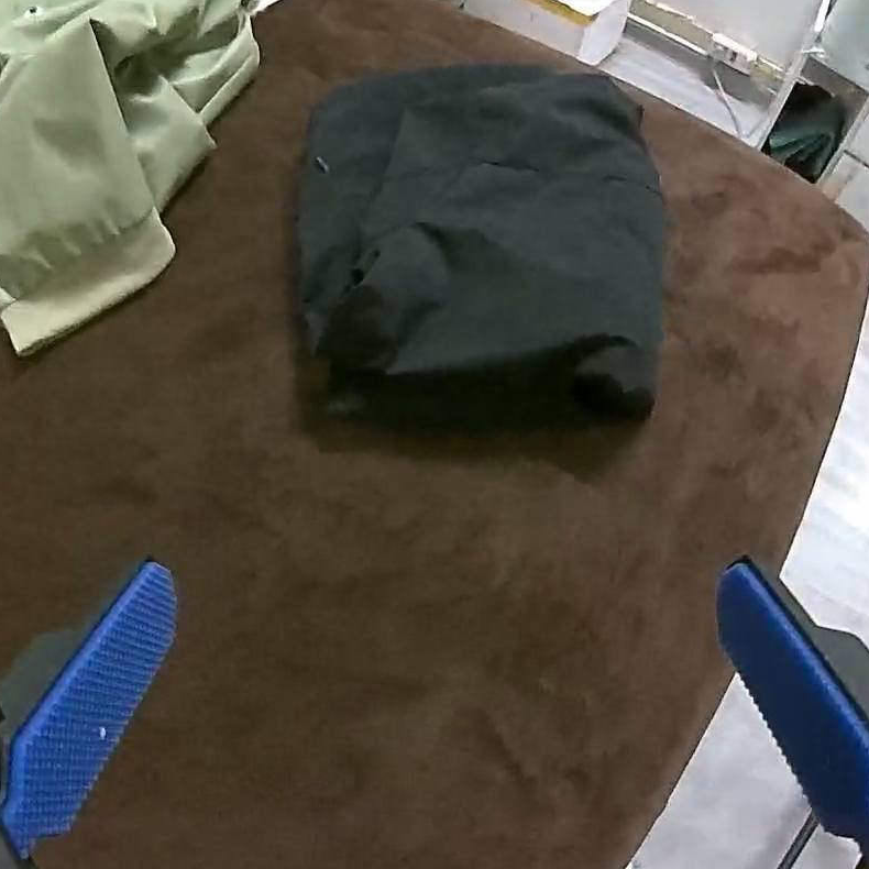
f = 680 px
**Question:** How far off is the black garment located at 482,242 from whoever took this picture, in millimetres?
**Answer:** about 520 millimetres

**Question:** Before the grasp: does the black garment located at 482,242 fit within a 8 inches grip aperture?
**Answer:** no

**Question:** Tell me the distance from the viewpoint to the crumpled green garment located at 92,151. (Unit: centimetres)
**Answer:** about 51.1 centimetres

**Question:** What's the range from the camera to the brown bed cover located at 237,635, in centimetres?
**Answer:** about 45.3 centimetres

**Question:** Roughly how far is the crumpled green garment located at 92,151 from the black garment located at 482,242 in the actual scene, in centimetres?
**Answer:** about 34.7 centimetres

